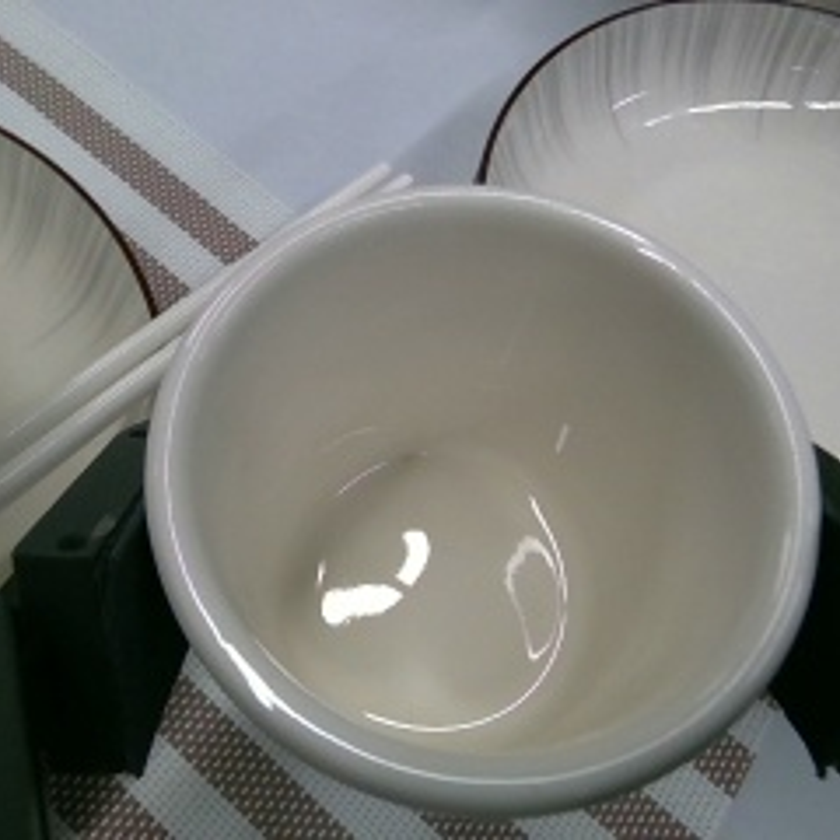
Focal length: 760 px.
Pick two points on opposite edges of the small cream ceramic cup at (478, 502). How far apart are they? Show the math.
True span ≈ 6.5 cm
Edge pixels: (152, 502), (817, 502)
Apparent span = 817 - 152 = 665 px
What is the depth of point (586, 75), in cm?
19.8
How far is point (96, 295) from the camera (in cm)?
16.7
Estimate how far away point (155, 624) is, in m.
0.078
